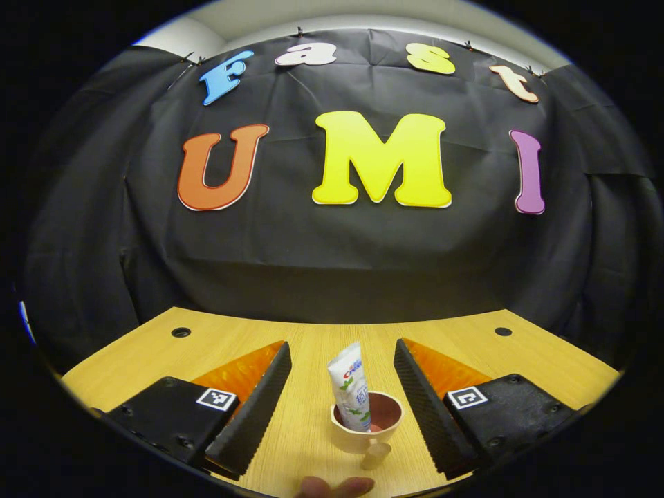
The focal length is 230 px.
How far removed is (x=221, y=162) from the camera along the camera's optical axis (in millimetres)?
513

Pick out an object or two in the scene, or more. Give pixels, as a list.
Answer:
- white toothpaste tube (352,389)
- beige cup (362,438)
- wooden desktop (314,429)

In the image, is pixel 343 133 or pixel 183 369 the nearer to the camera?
pixel 183 369

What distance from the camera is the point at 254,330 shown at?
459 millimetres

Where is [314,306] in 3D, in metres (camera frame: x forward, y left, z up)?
(0.513, 0.043, -0.155)

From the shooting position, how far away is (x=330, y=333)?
1.558ft

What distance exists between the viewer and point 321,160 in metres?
0.499

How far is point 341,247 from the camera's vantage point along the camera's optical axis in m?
0.497

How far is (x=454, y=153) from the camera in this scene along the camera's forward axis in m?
0.458

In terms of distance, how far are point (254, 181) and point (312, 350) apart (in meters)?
0.463

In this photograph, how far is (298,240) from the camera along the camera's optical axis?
0.504 meters

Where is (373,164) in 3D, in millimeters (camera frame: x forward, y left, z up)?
(481, -94, 228)

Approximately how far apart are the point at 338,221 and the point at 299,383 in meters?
0.383

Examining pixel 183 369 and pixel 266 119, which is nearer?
pixel 183 369

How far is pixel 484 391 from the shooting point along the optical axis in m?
0.055

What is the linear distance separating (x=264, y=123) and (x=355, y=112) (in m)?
0.251

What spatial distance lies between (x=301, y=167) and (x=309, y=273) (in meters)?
0.289

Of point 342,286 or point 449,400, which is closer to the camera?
point 449,400
